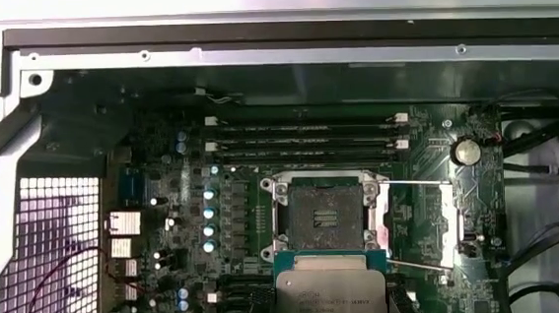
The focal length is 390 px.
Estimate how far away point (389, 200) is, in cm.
31.1
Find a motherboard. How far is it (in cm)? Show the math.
Location: (233, 185)
Opposite edges: (110, 218), (506, 227)
Span in the image = √((506 - 110)² + (227 - 218)²) = 396 px
Physical span ≈ 30.2 cm
Distance from the camera = focal length · physical span / span in the image = 390 · 30.2 / 396 = 29.7 cm
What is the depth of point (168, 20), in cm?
34.2
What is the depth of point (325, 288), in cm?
15.1
